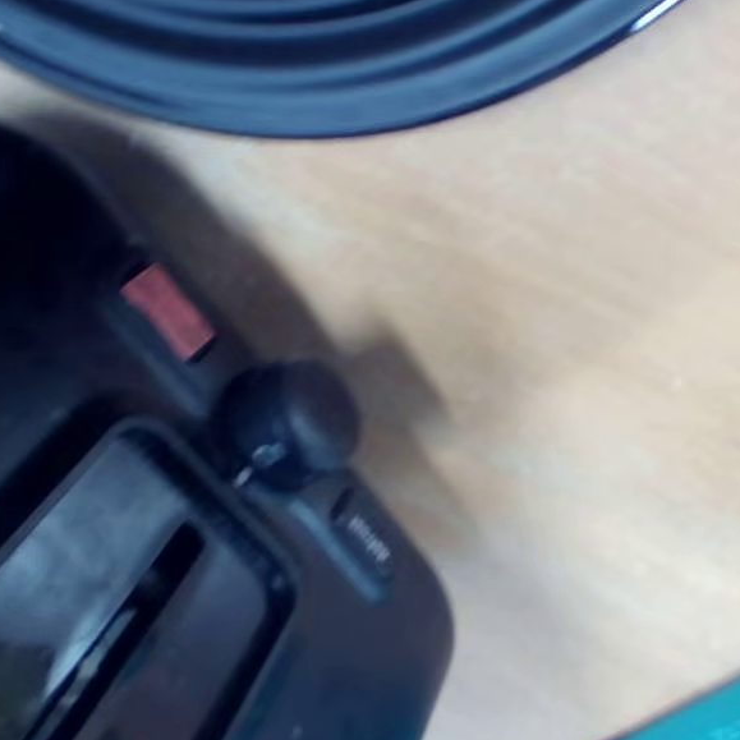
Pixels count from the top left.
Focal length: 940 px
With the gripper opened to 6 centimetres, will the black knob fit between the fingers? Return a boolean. true
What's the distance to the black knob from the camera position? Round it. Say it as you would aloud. twenty-six centimetres
